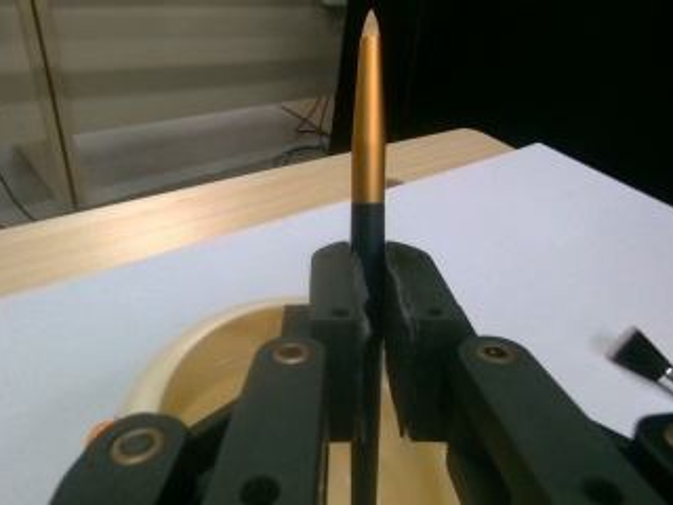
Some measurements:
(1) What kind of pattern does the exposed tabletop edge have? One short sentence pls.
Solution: It has a light wood-grain finish.
(2) Find the depth of the thin black-and-gold brush at [366, 135]. A rough figure will do.
Solution: 8 cm
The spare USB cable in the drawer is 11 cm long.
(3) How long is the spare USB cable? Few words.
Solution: 11 cm
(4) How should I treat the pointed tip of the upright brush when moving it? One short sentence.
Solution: Keep the tip clear of any contact so the bristles don't get bent.
(5) Tell me: the point at [583, 120] or the point at [181, 78], which is nearer the camera?
Solution: The point at [583, 120]
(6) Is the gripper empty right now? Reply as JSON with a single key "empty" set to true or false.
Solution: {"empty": false}
